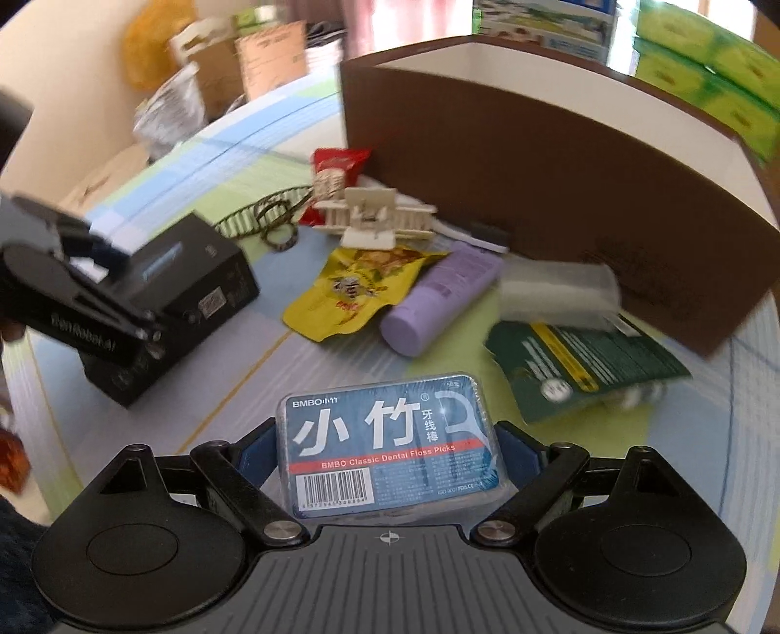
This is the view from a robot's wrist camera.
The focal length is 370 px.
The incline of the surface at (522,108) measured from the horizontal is 89 degrees.
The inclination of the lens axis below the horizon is 52 degrees.
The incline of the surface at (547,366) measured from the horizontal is 25 degrees.
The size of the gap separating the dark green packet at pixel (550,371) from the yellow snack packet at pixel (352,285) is 5.1 centimetres.
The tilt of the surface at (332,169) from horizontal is 22 degrees.
